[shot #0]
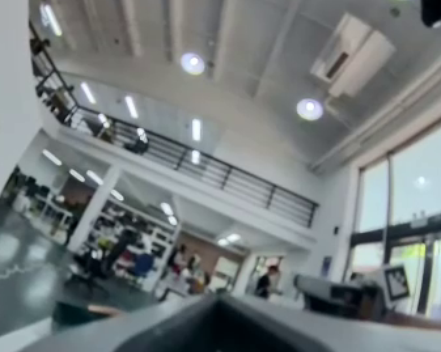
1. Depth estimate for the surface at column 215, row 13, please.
13.8 feet
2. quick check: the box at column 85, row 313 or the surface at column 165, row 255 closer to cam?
the box at column 85, row 313
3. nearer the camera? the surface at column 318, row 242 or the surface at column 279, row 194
the surface at column 318, row 242
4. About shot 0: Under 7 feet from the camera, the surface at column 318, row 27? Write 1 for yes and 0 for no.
0
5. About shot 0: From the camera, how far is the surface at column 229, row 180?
16.0 feet
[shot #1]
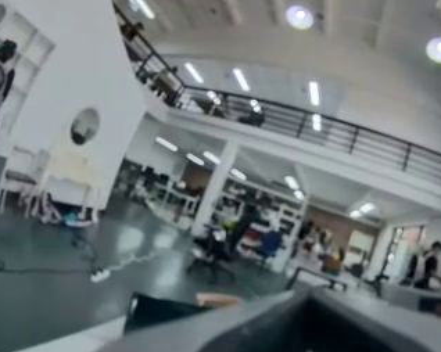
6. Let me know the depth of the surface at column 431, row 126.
9.6 feet
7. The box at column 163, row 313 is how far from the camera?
1.6 feet
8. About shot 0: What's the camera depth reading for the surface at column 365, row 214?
11.6 feet
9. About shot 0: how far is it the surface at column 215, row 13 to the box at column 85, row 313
19.0 feet
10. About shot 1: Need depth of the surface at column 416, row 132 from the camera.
10.1 feet
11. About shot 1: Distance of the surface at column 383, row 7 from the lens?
9.2 feet
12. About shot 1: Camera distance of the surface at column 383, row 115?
11.6 feet
